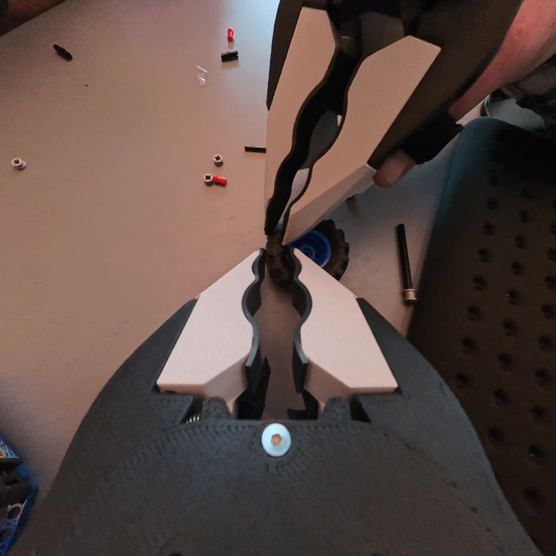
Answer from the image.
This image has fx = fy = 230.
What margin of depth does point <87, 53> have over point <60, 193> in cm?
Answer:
3.6 cm.
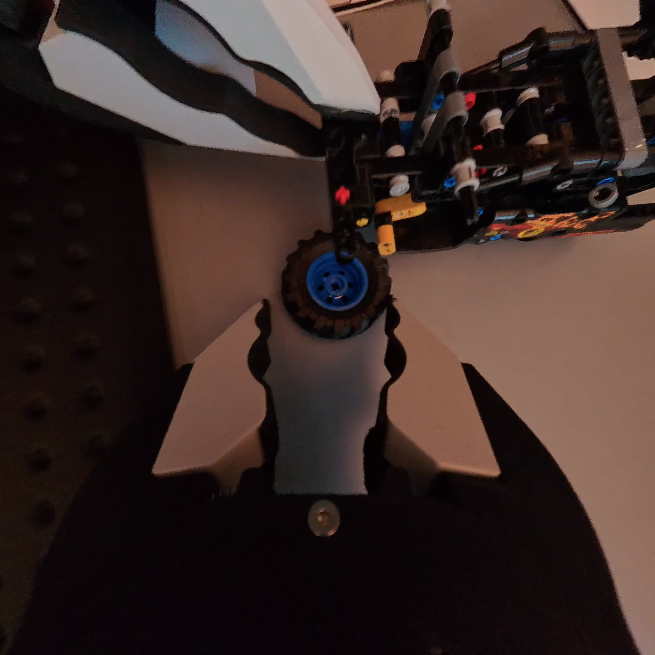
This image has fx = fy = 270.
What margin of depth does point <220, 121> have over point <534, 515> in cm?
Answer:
4.5 cm.
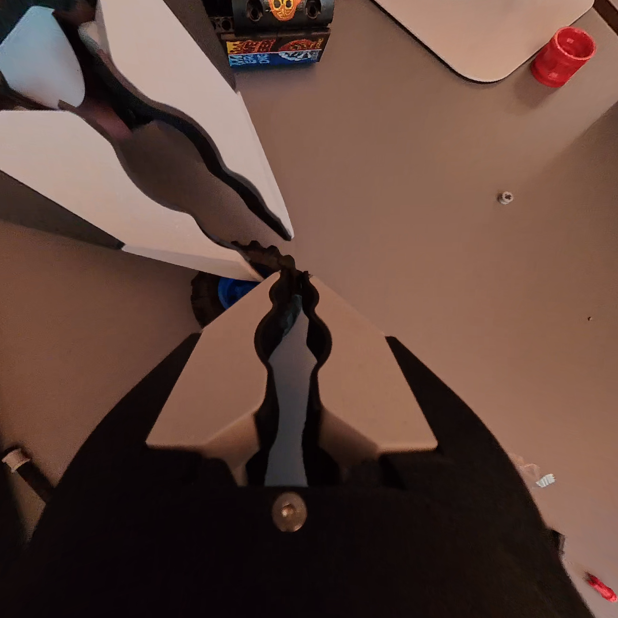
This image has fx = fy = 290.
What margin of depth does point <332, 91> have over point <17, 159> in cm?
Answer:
13.3 cm.
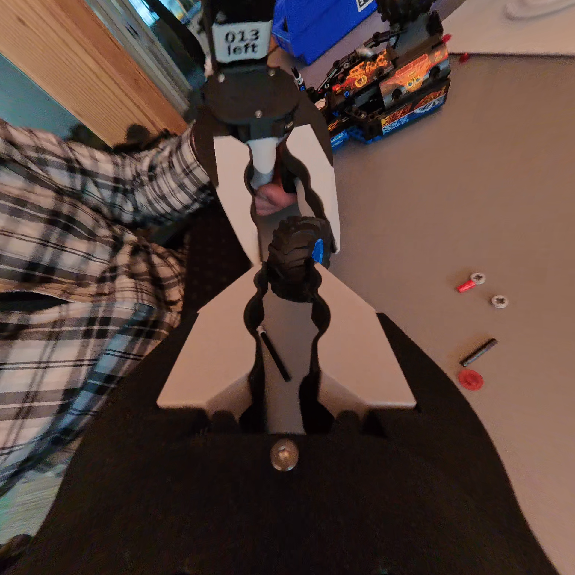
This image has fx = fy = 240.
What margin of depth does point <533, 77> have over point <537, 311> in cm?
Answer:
7.5 cm.
